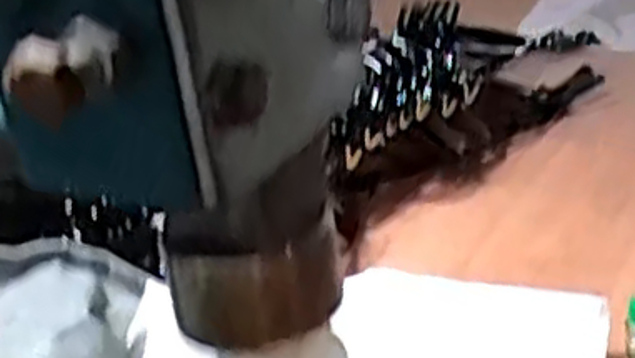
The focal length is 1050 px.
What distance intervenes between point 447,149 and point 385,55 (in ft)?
0.257

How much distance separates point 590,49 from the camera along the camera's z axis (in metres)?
0.892

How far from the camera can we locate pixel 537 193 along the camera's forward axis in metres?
0.681

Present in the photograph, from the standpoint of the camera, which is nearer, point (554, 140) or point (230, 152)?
point (230, 152)

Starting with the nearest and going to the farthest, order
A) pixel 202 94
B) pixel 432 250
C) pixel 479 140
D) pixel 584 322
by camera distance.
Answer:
1. pixel 202 94
2. pixel 584 322
3. pixel 432 250
4. pixel 479 140

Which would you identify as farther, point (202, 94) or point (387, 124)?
point (387, 124)

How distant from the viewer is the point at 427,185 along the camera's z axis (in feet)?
2.314

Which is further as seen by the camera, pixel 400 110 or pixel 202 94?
pixel 400 110

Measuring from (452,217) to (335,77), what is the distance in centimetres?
50.2

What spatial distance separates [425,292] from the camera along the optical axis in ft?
1.699

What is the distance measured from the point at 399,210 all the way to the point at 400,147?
45mm

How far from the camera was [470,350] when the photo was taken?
19.71 inches

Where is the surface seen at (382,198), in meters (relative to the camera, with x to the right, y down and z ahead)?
(0.044, 0.013, 0.706)

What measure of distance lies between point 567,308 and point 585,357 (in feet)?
0.080

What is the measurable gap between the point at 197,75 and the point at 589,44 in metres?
0.802

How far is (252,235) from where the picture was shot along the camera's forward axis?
0.176m

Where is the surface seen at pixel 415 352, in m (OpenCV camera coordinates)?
(0.047, 0.084, 0.506)

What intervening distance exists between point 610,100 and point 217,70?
0.720 meters

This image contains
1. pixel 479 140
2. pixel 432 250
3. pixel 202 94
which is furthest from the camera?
pixel 479 140

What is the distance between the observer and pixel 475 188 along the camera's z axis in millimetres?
702

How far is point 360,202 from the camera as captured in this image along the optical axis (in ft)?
2.191

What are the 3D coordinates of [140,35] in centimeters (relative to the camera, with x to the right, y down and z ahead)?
(-2.4, -2.0, 14.8)

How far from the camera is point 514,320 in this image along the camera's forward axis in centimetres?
50.2
